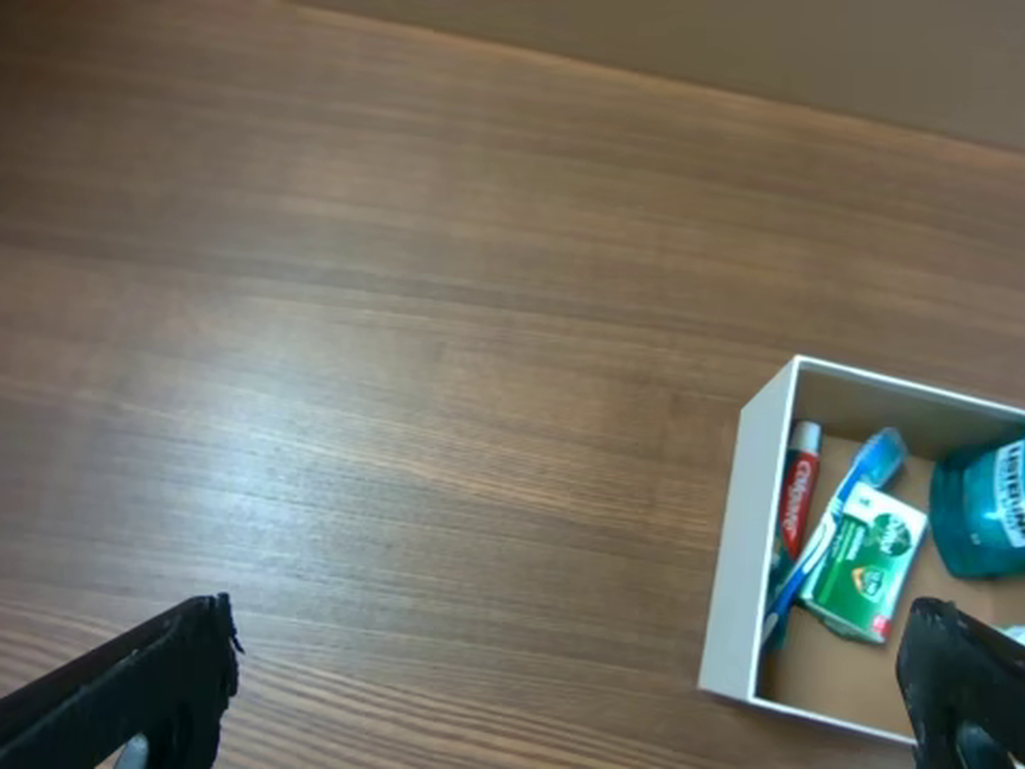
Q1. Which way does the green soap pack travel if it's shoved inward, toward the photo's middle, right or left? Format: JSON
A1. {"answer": "left"}

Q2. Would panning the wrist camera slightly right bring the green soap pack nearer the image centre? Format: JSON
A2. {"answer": "yes"}

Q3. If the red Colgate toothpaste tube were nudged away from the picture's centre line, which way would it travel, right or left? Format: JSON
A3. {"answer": "right"}

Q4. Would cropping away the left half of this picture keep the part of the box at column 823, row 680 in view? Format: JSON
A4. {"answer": "yes"}

